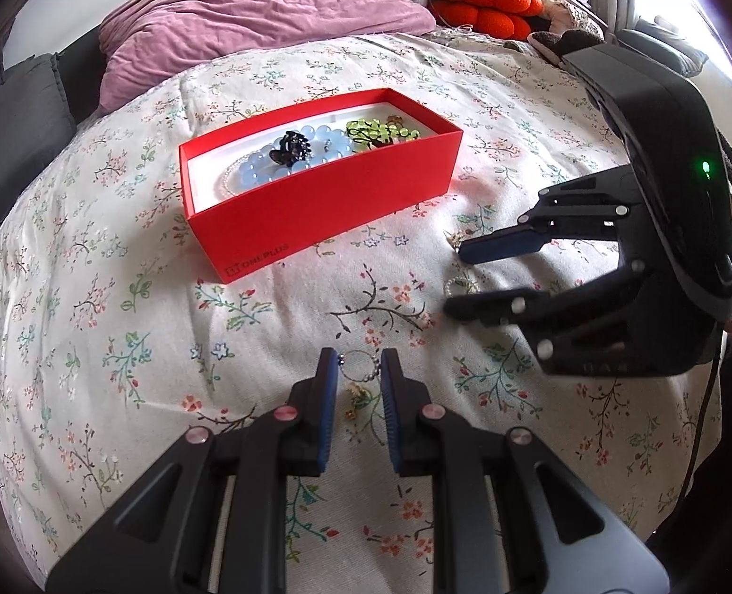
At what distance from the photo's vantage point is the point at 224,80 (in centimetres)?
26.8

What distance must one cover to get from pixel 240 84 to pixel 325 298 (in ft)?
1.04

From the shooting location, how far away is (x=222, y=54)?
1.181 feet

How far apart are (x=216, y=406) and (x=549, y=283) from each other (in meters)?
0.21

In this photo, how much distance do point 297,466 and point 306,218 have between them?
0.13m

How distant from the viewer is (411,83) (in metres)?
0.31

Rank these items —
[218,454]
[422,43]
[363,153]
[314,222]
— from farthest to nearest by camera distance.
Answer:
[422,43]
[314,222]
[363,153]
[218,454]

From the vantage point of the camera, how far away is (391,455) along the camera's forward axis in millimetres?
77

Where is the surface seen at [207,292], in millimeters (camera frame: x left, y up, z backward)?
(93, 2, -153)

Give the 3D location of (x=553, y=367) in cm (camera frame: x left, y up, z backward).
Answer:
(-7.3, -2.8, -9.4)

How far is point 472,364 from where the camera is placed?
0.14 meters

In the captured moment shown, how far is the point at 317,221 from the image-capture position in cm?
16.5

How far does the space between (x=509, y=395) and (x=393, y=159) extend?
5.70 inches

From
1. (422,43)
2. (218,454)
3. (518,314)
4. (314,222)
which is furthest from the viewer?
(422,43)

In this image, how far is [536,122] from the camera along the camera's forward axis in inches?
11.27

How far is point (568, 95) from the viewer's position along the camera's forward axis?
1.035ft

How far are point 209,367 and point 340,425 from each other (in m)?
0.07

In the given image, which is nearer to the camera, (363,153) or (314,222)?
(363,153)

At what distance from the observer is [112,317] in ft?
0.46

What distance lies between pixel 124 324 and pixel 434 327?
0.624ft

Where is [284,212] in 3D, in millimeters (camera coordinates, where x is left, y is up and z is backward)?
(44, 45, -147)

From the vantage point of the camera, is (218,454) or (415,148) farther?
(415,148)

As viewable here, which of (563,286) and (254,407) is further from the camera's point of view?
(563,286)
